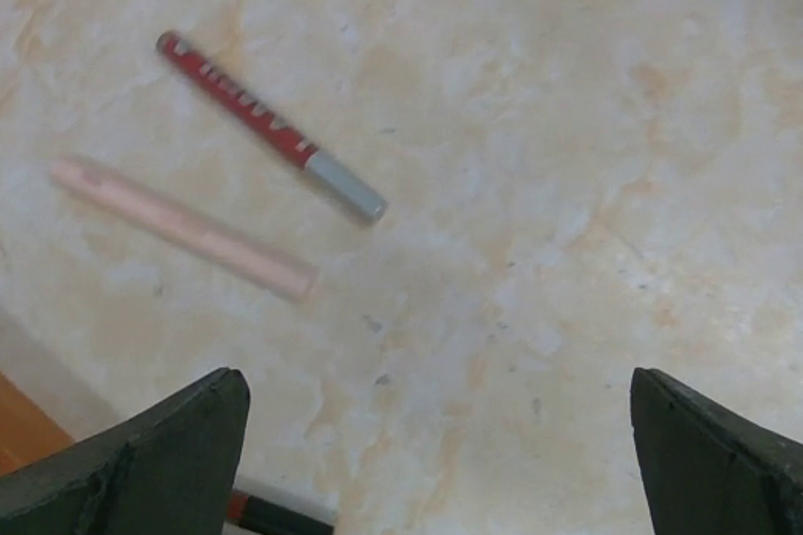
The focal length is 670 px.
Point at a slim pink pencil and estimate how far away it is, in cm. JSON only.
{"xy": [253, 259], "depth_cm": 30.5}
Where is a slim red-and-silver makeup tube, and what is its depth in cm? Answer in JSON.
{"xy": [286, 138], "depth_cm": 30.2}
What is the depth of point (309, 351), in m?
0.300
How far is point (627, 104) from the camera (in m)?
0.318
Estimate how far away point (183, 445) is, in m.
0.112
